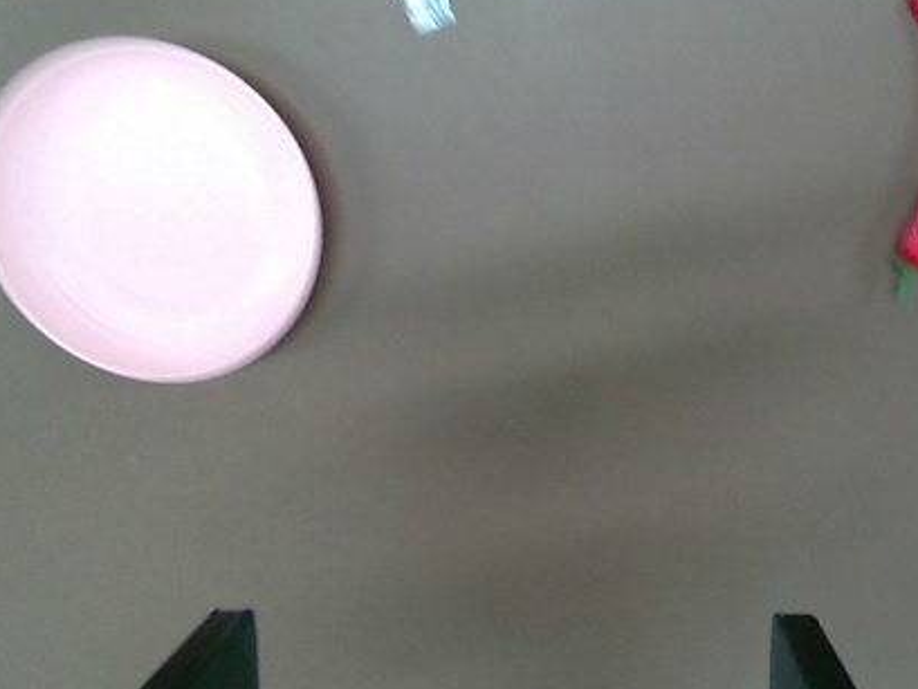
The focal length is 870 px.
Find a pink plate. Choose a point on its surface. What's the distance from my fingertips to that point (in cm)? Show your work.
Where the fingertips would meet: at (518, 632), depth ≈ 16.4 cm
Pink plate: at (144, 194), depth ≈ 51.8 cm
Forward = object depth - fingertip depth = 51.8 - 16.4 = 35.4 cm
Right of the fingertips ≈ -24.6 cm
Down from the fingertips ≈ -12.8 cm
Distance = √(forward² + right² + down²) = √(35.4² + (-24.6)² + (-12.8)²) = 45.0 cm
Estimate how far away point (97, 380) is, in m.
0.55
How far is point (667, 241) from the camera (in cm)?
53.1
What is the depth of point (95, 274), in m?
0.53
